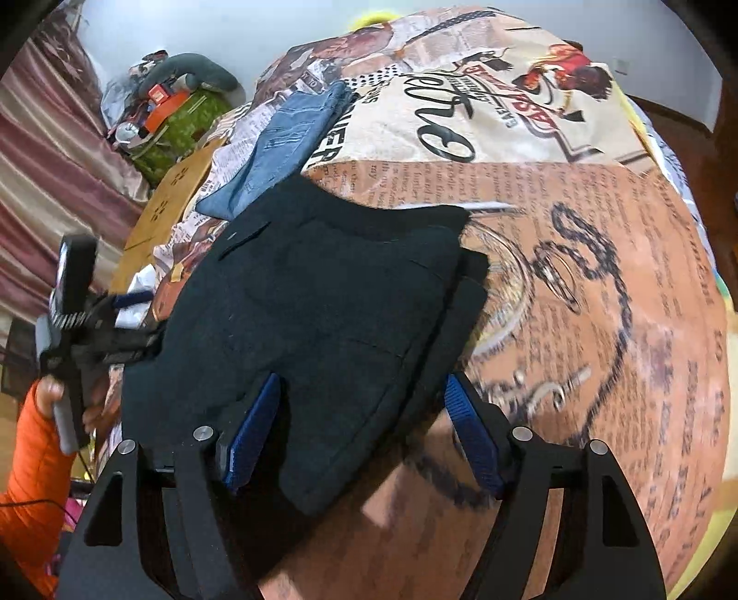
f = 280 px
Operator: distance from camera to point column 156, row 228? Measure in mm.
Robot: 585 mm.
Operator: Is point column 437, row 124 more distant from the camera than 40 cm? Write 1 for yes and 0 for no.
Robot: 0
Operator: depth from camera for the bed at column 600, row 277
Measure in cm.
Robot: 16 cm.
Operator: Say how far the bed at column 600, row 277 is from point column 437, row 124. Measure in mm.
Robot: 214 mm.
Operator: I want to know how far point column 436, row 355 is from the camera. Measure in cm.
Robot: 13 cm.
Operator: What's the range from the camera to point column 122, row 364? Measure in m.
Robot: 0.17 m.
